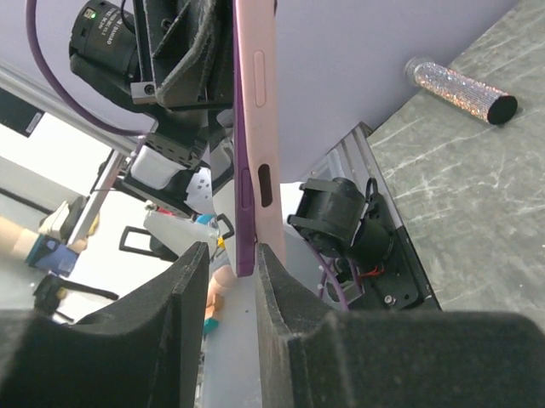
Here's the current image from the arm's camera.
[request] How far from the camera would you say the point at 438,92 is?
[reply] 56.6 centimeters.
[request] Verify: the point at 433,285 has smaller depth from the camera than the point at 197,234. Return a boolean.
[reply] True
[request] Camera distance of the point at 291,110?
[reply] 70.3 centimeters.
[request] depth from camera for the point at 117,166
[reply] 87.7 centimeters.
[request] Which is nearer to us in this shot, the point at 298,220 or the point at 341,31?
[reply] The point at 298,220.
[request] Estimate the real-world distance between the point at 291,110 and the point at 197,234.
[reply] 45.5 centimeters.
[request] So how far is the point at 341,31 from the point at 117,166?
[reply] 59.0 centimeters.
